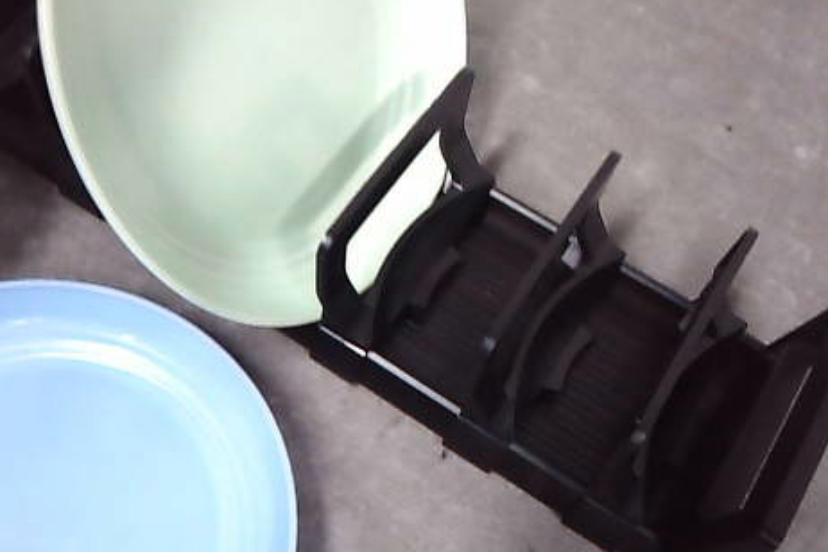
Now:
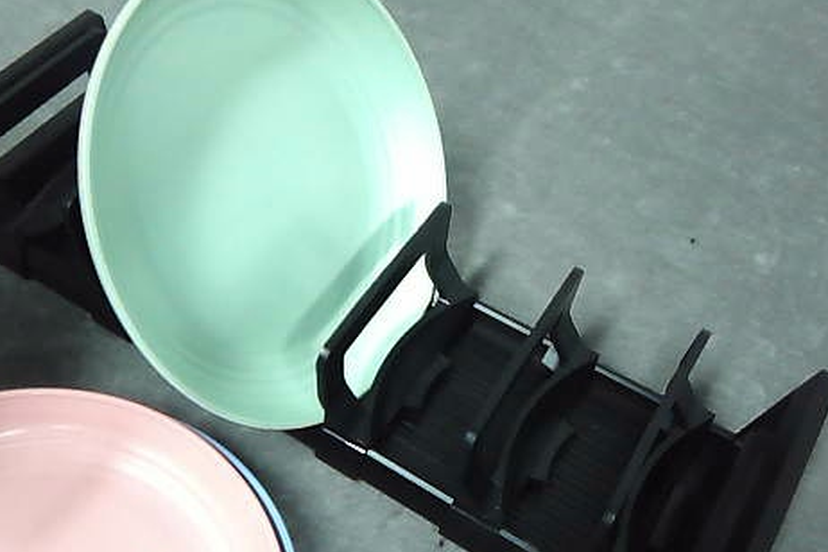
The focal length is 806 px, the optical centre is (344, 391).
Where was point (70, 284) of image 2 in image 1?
[34, 150]
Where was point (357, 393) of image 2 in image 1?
[359, 288]
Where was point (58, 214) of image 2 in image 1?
[18, 67]
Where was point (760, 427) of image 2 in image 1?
[799, 340]
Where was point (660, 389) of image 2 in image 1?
[689, 294]
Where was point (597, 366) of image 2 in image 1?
[623, 266]
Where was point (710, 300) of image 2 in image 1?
[745, 196]
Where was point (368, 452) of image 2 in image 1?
[369, 354]
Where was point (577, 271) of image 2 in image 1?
[613, 159]
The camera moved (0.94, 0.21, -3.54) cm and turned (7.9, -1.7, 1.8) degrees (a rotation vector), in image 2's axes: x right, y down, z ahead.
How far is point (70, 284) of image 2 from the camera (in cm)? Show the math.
Same point in image 1: (34, 150)
Lens distortion: small
With the camera's turn undone = (34, 150) rotated by (-7.9, 1.7, -1.8) degrees = (65, 278)
Shift in y = 278 - 284 = -6 px, too small to triangulate
Depth ~ 41.1 cm
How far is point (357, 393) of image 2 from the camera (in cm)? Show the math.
Same point in image 1: (359, 288)
Lens distortion: small
With the camera's turn undone = (359, 288) rotated by (-7.9, 1.7, -1.8) degrees = (381, 399)
Shift in x = 381 - 357 = 24 px
Pixels from centre = 381 - 344 = 37 px
Depth = (focal length * move right - pixels from centre * move ahead) / shift = (806 * 0.94 - 37 * (-3.54)) / 24 = (757.64 - (-130.98)) / 24 = 888.62 / 24 = 37.0 cm
